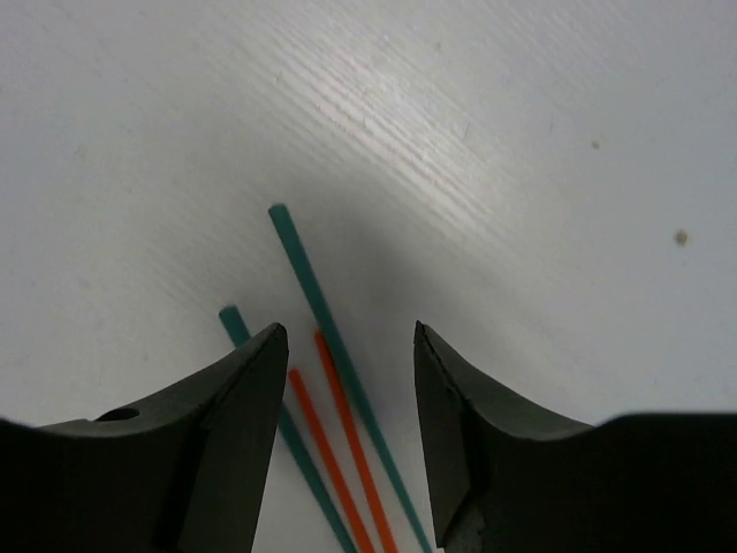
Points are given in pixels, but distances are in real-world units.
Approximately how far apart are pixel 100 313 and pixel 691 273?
0.258 meters

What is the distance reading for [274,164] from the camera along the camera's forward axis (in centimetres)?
18.2

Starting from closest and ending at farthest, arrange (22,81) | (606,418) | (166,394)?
(166,394) < (22,81) < (606,418)

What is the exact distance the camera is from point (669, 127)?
0.589 ft

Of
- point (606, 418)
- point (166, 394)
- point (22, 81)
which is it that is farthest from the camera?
point (606, 418)

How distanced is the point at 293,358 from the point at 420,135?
110 mm

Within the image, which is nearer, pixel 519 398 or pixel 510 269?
pixel 519 398

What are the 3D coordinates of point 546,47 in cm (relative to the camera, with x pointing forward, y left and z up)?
(17.3, -6.9, 9.1)

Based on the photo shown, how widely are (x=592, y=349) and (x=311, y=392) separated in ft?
0.419

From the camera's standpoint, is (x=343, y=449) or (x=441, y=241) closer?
(x=441, y=241)

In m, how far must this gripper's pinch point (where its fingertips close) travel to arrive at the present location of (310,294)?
0.050

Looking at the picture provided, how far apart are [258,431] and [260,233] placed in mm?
100

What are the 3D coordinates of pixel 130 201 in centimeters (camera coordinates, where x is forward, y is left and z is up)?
(18.5, 9.9, 3.4)

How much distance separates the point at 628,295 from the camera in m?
0.195

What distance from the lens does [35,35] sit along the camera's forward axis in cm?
17.1

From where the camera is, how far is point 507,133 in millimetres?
180

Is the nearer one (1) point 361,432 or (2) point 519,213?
(2) point 519,213

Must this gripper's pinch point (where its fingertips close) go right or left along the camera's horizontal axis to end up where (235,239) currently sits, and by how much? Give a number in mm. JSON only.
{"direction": "left", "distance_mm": 50}

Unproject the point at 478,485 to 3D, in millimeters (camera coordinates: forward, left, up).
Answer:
(65, -16, -29)

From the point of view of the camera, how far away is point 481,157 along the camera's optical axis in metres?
0.182

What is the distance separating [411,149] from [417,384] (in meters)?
0.096

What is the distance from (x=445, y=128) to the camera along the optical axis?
0.179m

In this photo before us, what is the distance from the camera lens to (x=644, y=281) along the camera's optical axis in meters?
0.194

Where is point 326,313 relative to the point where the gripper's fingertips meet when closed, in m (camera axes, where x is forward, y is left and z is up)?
(0.047, 0.012, 0.003)

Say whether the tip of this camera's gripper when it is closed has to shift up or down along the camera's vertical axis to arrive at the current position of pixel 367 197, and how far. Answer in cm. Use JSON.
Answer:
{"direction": "up", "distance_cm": 5.2}

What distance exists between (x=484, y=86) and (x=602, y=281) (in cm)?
9.6

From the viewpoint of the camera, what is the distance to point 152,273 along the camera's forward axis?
19.2 centimetres
